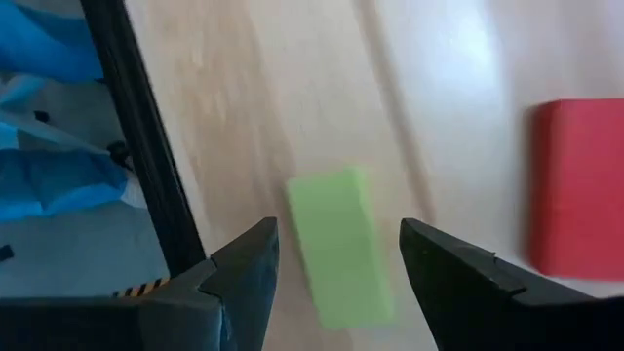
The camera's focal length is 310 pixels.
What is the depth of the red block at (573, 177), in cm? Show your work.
Physical size ≈ 6.5 cm
Edges: (573, 99), (573, 278)
Size in pixels = 278 - 99 = 179 px
Distance = focal length · physical size / size in pixels = 310 · 6.5 / 179 = 11.3 cm
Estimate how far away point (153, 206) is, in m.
0.154
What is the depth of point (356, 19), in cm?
12.4
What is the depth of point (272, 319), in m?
0.147
